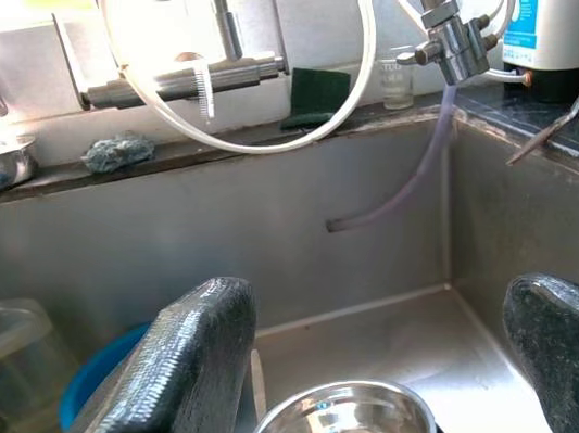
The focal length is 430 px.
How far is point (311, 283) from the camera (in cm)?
50.7
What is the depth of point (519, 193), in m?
0.350
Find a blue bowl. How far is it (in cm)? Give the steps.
Position in the image: (95, 371)
Opposite edges: (60, 416), (129, 331)
Apparent size = sqrt((129 - 60)^2 + (416 - 331)^2) = 109 px
Physical size ≈ 10.3 cm
Distance = focal length * physical size / apparent size = 430 * 10.3 / 109 = 40.6 cm
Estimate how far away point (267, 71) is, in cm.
40.8
